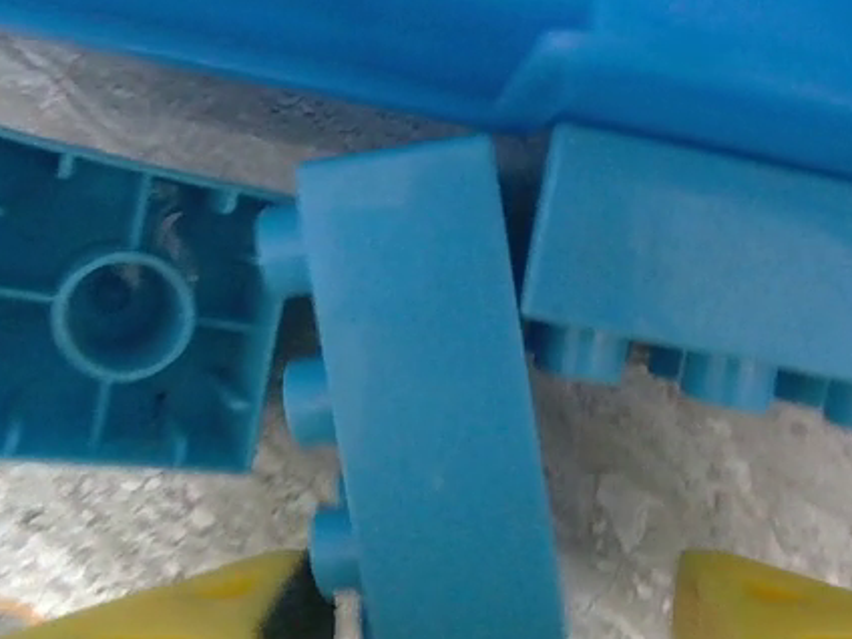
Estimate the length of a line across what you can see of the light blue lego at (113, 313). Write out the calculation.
Real size ~ 3.7 cm
Endpoints: (86, 461), (140, 167)
Size in the image = sqrt((140 - 86)**2 + (461 - 167)**2) = 299 px
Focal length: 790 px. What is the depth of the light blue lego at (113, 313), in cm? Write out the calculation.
Distance from the camera = focal length * real size / size in the image = 790 * 3.7 / 299 = 9.8 cm
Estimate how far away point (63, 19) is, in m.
0.078
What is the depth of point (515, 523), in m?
0.075
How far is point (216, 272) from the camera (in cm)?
10.3
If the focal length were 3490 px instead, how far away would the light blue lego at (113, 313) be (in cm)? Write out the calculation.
Distance from the camera = focal length * real size / size in the image = 3490 * 3.7 / 299 = 43.2 cm
